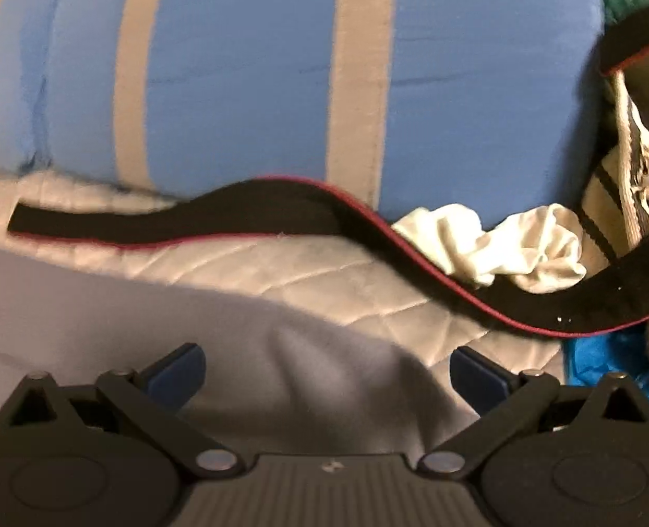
Guess how far the point at [636, 152] is from the lens. I need it in centimetres. 17.7 centimetres
please estimate depth for the black strap seen at [279, 211]
I need it in centimetres. 27.2 centimetres
What distance separates the point at [232, 311] from the camera? I need it in centimetres. 22.6 centimetres
